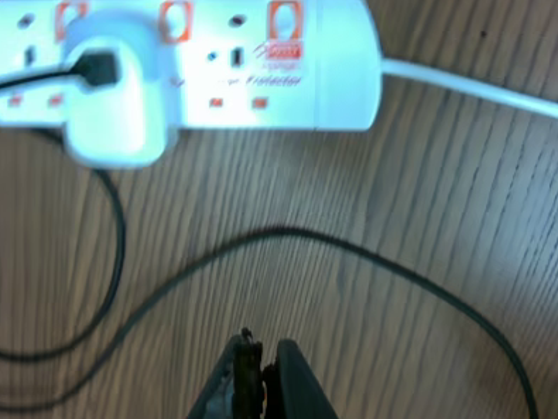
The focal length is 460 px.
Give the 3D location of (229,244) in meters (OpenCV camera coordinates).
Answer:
(-0.030, 0.021, 0.281)

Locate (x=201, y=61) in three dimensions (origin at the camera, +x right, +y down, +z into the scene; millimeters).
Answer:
(-39, -74, 225)

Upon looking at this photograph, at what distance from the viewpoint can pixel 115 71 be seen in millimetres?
195

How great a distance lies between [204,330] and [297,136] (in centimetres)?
13.9

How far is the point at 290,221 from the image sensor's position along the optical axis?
0.900 ft

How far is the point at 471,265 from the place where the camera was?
0.27 meters

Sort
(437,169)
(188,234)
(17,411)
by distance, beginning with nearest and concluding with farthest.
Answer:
(437,169) → (188,234) → (17,411)

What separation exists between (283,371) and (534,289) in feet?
0.82

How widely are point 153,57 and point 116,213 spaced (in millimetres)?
114

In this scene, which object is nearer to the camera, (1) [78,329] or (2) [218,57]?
(2) [218,57]

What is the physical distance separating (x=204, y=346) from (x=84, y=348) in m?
0.08

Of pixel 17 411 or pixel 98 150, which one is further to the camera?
pixel 17 411

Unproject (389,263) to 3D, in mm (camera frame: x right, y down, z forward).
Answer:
(66, 32, 277)

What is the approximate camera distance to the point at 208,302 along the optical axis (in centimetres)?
29.4

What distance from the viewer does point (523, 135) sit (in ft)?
0.82

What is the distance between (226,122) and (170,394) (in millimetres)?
195

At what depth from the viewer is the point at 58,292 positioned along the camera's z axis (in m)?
0.30

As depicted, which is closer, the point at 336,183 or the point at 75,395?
the point at 336,183

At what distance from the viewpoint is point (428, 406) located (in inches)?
11.99

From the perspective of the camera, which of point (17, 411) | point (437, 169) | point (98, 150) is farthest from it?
point (17, 411)

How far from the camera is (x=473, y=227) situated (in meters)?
0.27

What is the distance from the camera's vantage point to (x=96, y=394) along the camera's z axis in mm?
320

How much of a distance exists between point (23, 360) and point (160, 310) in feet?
0.36
